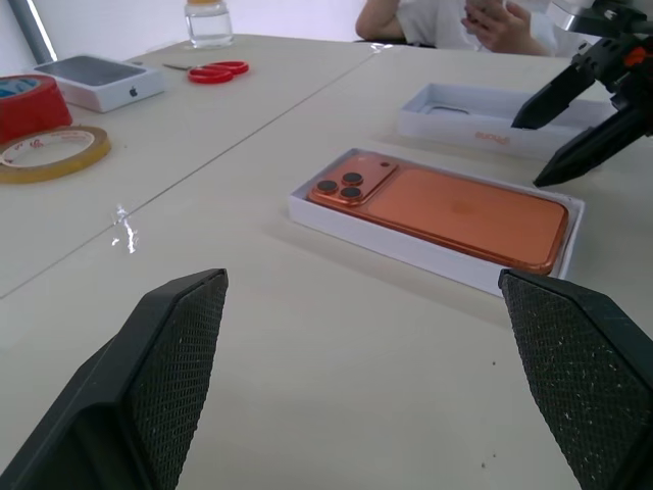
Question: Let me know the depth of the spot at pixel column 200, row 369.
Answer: 8.3 centimeters.

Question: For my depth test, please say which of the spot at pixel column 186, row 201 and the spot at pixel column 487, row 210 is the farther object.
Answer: The spot at pixel column 186, row 201.

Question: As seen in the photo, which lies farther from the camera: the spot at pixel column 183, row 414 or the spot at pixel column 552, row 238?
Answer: The spot at pixel column 552, row 238.

